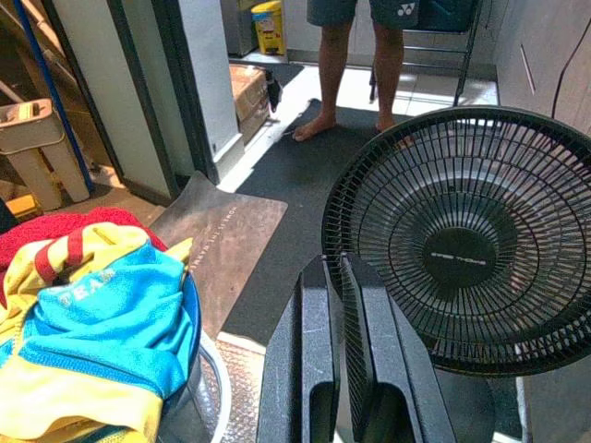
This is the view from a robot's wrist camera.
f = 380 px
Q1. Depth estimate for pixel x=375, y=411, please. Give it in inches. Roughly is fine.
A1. approx. 3 in

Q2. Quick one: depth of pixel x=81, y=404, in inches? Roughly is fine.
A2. approx. 10 in

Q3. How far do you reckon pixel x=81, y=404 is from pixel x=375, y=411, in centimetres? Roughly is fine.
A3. approx. 26 cm

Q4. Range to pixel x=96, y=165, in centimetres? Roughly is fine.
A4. approx. 145 cm

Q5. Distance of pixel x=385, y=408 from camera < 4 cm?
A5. no

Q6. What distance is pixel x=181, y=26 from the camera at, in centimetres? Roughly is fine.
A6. approx. 100 cm

